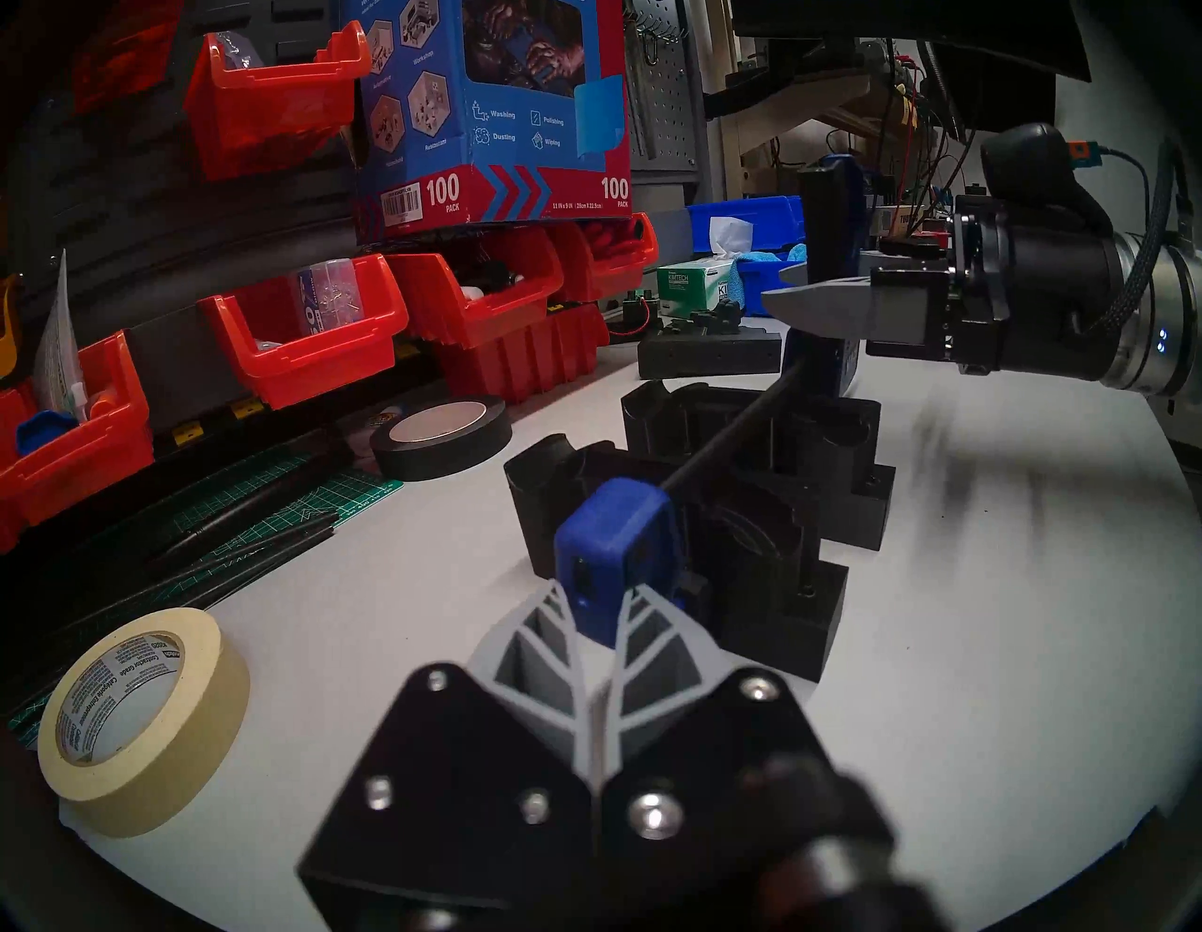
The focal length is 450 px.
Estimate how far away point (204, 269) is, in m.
0.322
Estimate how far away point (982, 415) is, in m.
0.285
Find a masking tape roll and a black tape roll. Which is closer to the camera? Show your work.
Masking tape roll: at (177, 723), depth: about 12.7 cm
Black tape roll: at (444, 438), depth: about 32.3 cm
Compare the depths: 12.7 < 32.3
Closer: masking tape roll
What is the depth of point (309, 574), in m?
0.241
